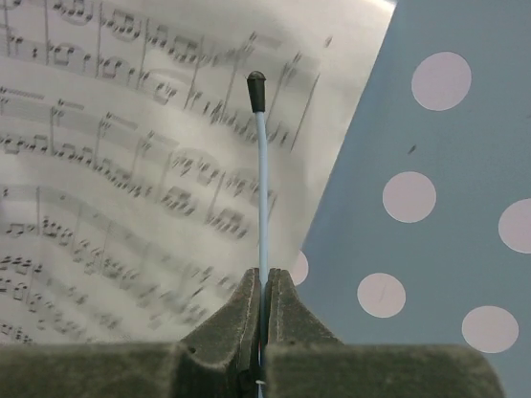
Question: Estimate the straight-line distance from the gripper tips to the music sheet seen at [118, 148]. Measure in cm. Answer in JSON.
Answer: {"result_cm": 8.8}

